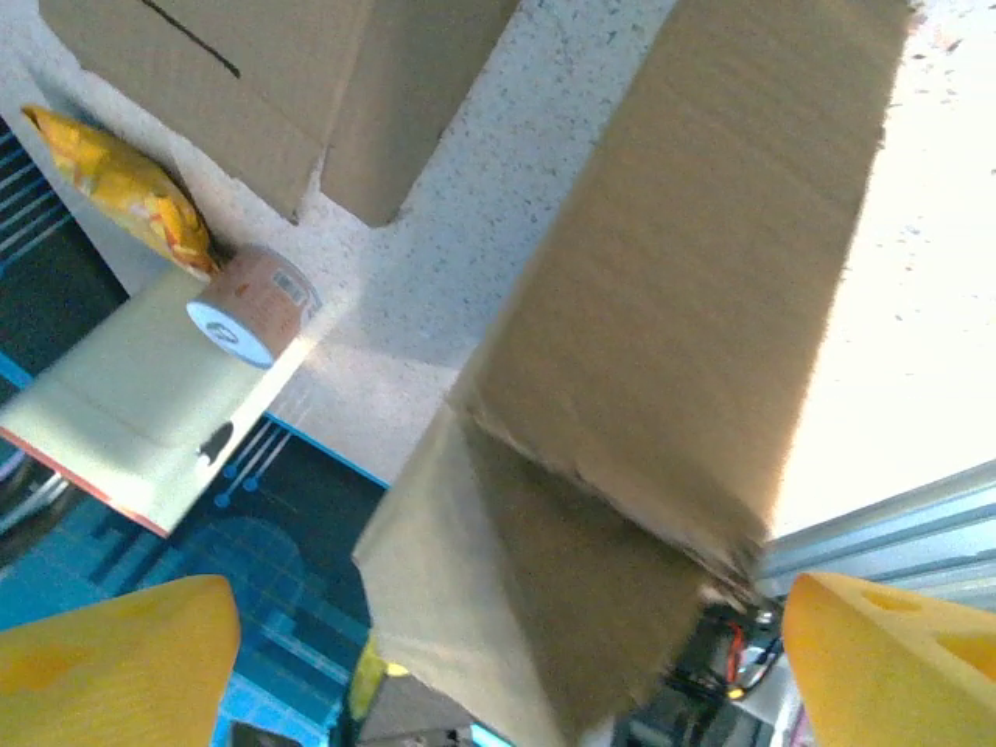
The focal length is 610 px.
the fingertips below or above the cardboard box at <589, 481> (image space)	Below.
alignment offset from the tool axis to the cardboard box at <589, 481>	11 millimeters right and 22 millimeters up.
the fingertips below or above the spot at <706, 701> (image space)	Above.
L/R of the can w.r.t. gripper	Left.
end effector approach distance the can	343 millimeters.
